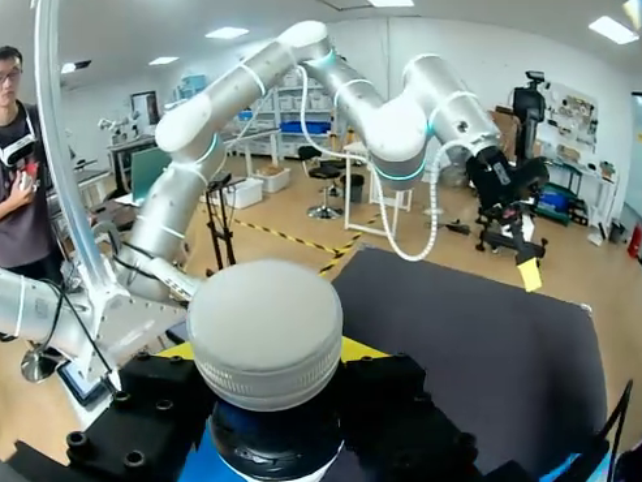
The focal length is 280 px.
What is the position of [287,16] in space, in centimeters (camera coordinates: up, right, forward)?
(336.2, -37.1, 308.8)

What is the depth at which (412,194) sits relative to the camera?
3239mm

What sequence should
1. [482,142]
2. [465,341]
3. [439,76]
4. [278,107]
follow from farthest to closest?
[278,107], [465,341], [439,76], [482,142]

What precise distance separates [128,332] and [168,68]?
261.34 inches

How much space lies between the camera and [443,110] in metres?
0.340

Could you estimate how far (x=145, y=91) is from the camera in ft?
14.995

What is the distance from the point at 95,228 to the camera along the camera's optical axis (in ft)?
1.339

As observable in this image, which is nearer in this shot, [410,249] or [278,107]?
[410,249]

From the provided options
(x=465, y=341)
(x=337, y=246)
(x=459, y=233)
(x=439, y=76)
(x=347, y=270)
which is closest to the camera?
(x=439, y=76)

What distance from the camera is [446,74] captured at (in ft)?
1.121

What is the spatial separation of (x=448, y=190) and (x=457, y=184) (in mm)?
309

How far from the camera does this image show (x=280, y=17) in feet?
10.207

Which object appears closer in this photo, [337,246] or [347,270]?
[347,270]

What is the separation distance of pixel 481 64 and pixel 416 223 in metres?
2.688

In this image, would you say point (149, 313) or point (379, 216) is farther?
point (379, 216)

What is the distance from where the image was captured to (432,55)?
1.172 ft

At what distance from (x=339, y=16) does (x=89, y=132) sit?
5231 millimetres

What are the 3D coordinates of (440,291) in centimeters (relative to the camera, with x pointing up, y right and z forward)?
(-10.6, 25.9, 54.7)

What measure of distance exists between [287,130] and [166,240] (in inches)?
164.41

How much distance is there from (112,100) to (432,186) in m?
6.453

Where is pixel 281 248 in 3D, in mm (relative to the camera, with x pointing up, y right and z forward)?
(-56, -301, 2122)

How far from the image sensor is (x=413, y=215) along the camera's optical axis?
2.724 metres

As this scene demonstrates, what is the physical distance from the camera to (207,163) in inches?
22.15
